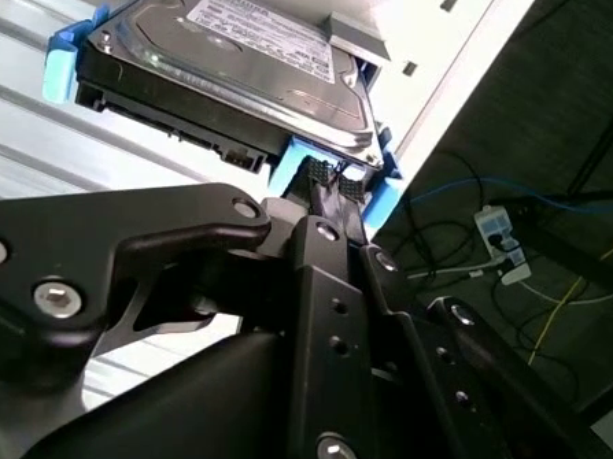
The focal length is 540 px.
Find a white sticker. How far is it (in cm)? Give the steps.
Location: (231, 15)
Edges: (199, 1), (332, 60)
Size in the image = √((332 − 199)² + (60 − 1)²) = 145 px
Actual size ≈ 6.1 cm
Distance = focal length × actual size / size in the image = 540 × 6.1 / 145 = 22.7 cm
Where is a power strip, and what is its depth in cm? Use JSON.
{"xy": [493, 221], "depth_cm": 128.9}
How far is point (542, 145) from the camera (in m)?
1.192
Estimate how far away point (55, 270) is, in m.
0.075
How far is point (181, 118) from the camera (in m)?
0.169
